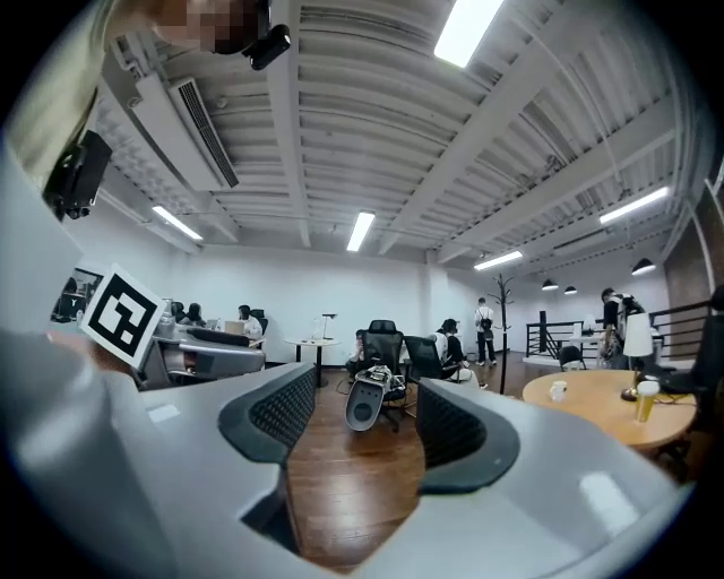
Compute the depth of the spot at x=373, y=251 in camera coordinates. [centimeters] Roughly 387.7cm from the viewpoint.
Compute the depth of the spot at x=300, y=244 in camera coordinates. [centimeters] Roughly 351.8cm from the viewpoint.
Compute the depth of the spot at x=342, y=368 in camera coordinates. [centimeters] Roughly 328.9cm from the viewpoint.
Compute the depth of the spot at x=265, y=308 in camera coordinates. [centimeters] Roughly 315.9cm from the viewpoint.
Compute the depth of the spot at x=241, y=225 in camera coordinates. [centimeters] Roughly 309.7cm from the viewpoint.
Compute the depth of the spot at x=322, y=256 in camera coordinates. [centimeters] Roughly 360.0cm from the viewpoint.
